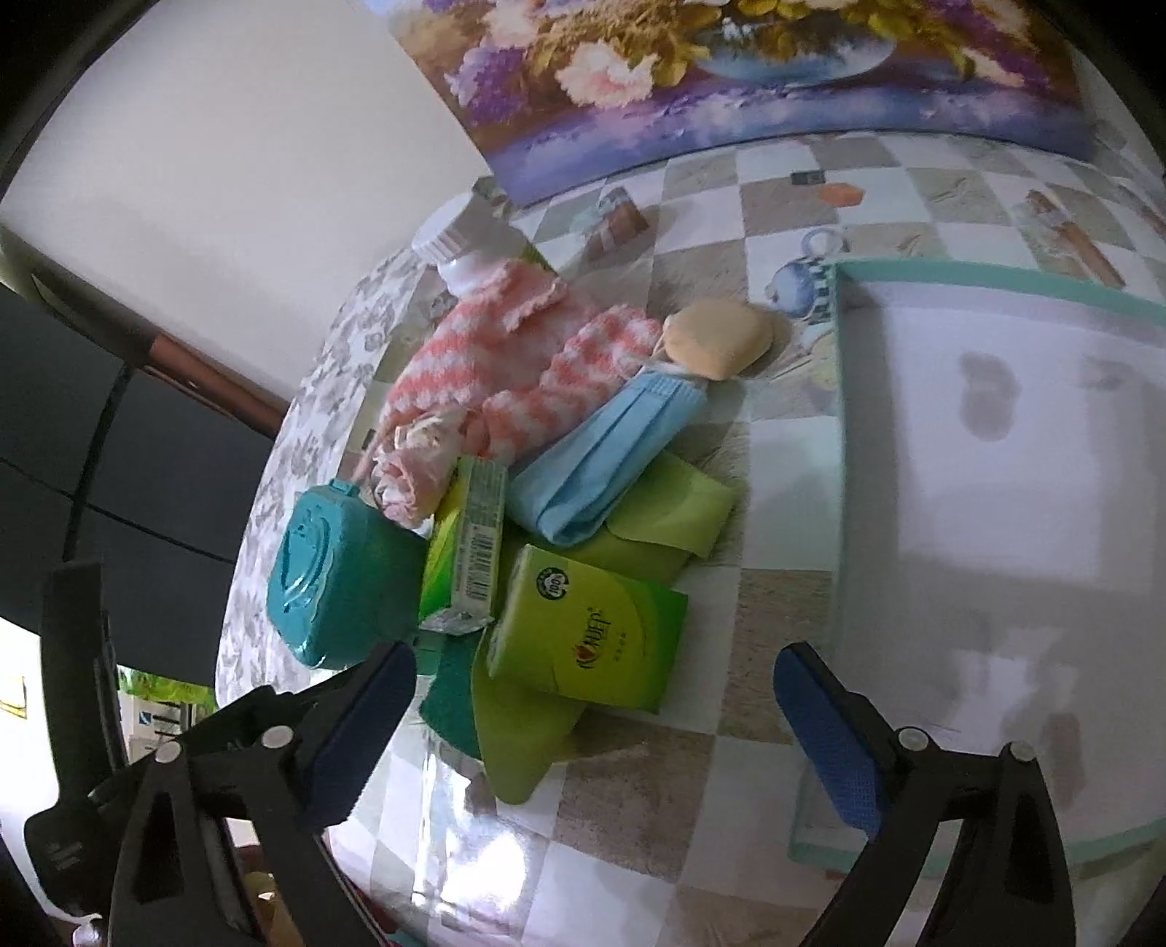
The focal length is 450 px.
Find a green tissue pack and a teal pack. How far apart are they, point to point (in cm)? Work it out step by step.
Green tissue pack: pixel (584, 632), depth: about 14.5 cm
Teal pack: pixel (346, 577), depth: about 16.4 cm
Gap in the image plane: about 10.0 cm
Depth gap = 16.4 - 14.5 = 1.9 cm
Straight-line distance = sqrt(gap in the image plane^2 + depth gap^2) = sqrt(10.0^2 + 1.9^2) = 10.2 cm
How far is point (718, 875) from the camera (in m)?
0.124
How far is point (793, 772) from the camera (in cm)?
12.9
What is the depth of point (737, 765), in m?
0.141
